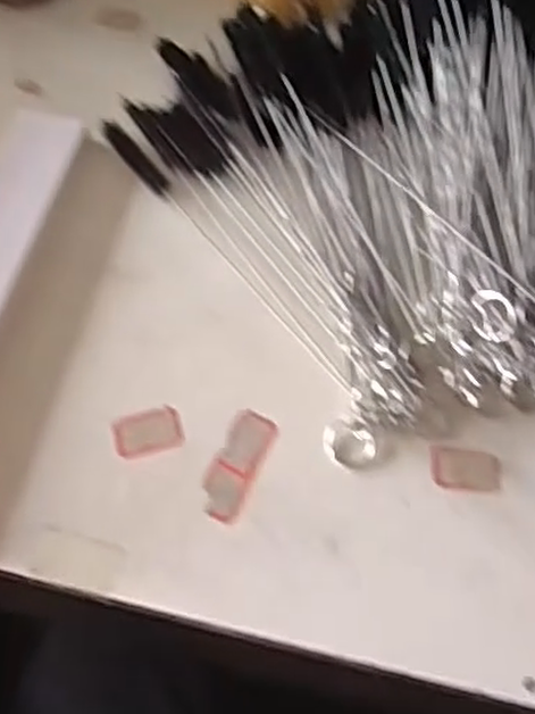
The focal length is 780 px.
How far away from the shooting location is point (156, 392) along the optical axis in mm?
463

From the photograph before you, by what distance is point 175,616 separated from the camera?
1.365 ft

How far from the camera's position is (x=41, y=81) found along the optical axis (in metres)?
0.568

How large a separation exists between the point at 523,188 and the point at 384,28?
166 millimetres

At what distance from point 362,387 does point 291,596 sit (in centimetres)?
11.7

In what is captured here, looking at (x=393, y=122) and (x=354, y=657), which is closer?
(x=354, y=657)

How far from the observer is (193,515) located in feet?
1.426

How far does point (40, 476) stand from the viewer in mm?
439

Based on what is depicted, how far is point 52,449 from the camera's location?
17.55 inches

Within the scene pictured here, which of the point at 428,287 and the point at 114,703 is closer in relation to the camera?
the point at 428,287

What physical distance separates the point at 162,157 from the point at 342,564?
0.287 meters

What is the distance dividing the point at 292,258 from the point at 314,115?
0.107m

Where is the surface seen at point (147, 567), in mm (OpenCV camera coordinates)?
(-62, 105, 424)

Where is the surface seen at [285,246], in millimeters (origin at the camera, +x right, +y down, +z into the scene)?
(12, -71, 498)

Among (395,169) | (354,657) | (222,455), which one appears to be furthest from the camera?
(395,169)

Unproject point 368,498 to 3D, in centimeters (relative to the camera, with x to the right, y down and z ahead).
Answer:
(5.3, 7.3, 43.9)

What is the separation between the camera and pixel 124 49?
0.584m

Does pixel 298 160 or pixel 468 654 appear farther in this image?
pixel 298 160

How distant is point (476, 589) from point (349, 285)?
0.577 feet

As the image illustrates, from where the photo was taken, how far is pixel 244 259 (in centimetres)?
49.7

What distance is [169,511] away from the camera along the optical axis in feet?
1.431

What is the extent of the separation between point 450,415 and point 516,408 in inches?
1.50

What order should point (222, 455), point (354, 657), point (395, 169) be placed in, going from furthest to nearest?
point (395, 169), point (222, 455), point (354, 657)
